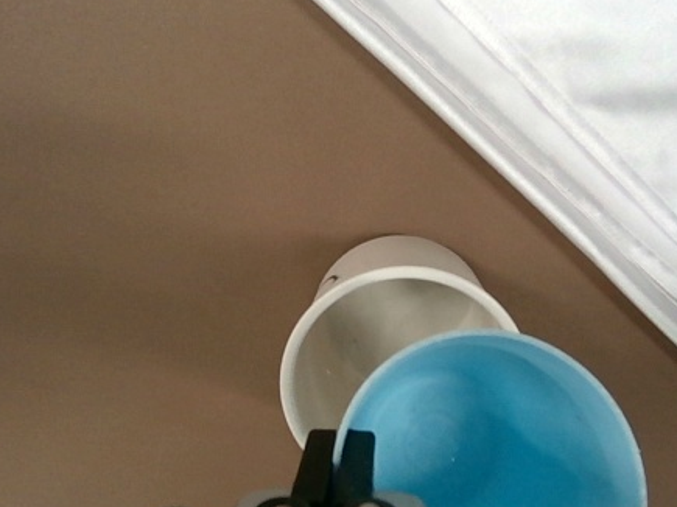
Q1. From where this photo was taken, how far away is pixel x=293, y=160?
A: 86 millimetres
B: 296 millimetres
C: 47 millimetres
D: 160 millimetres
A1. B: 296 millimetres

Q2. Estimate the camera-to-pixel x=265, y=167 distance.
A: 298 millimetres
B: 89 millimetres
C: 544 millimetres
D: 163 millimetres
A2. A: 298 millimetres

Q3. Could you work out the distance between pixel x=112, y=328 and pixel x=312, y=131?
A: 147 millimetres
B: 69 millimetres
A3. A: 147 millimetres

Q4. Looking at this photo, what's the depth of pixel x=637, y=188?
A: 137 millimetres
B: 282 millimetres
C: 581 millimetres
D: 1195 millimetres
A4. B: 282 millimetres

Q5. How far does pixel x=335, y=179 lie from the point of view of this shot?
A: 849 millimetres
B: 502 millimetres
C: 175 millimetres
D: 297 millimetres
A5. D: 297 millimetres

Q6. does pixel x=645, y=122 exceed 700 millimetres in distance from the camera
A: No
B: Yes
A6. A: No

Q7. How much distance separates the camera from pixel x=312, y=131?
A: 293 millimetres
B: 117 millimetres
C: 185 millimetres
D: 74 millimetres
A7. A: 293 millimetres

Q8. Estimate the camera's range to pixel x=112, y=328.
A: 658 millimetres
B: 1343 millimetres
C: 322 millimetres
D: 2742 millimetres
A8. C: 322 millimetres

